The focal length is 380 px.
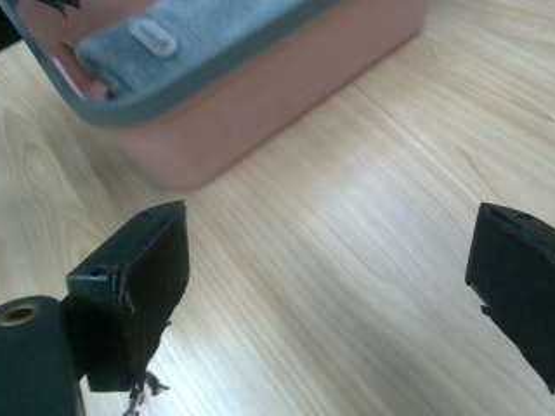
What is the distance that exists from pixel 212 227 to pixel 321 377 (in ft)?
0.355

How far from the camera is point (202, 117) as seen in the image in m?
0.206

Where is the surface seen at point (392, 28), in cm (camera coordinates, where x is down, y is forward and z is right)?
(-12.7, 26.3, 8.2)

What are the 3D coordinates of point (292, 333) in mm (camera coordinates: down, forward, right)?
(66, 196, 8)

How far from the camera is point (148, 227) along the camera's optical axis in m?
0.075

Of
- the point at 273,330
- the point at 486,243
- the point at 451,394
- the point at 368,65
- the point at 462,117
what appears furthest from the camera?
the point at 368,65

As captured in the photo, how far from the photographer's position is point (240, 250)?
0.741 feet

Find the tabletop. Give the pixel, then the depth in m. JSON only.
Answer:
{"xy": [408, 156], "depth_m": 0.238}

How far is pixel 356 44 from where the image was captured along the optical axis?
24.9cm

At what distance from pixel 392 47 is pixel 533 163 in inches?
5.15

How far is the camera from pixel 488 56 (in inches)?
10.60

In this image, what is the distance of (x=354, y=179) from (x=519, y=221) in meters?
0.161

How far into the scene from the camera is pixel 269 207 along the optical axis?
0.237 m

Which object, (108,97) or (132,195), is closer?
(108,97)

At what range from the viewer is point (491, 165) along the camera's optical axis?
0.225m

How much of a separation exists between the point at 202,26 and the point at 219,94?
63mm

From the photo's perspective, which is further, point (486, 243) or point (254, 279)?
point (254, 279)

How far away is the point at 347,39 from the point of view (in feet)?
0.783
